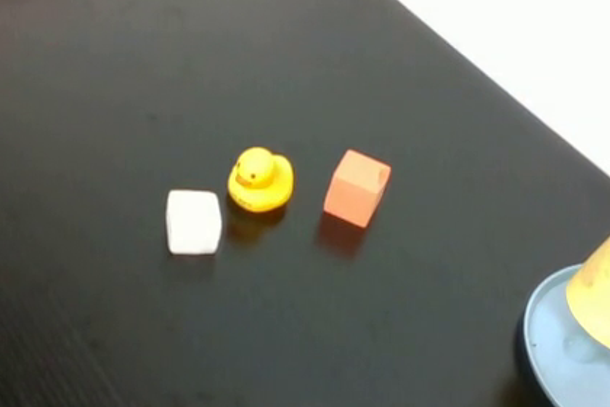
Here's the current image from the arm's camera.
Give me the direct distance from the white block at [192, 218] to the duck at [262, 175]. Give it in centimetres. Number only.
6.0
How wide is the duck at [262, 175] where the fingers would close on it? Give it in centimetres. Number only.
4.5
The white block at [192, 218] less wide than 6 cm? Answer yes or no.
Yes.
